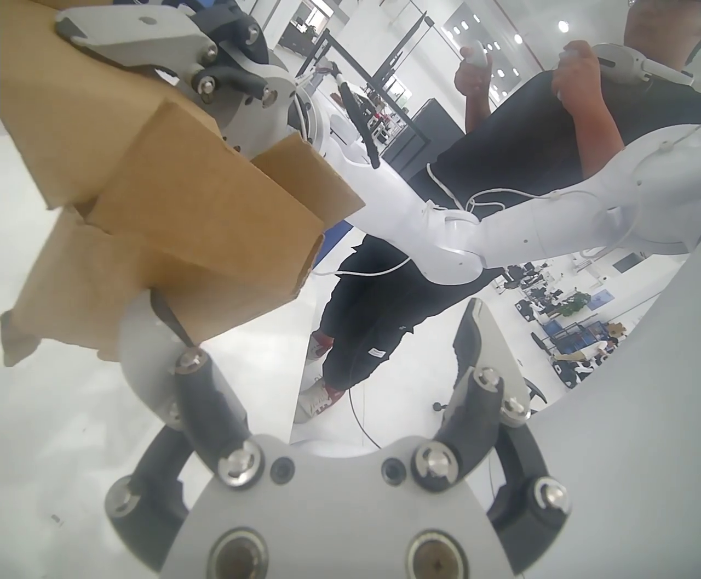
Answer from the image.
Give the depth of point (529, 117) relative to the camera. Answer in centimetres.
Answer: 54.5 cm
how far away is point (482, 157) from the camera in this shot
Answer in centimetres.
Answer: 62.9 cm
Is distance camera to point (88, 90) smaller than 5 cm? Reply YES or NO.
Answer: NO
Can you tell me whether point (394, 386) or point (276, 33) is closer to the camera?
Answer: Point (394, 386)
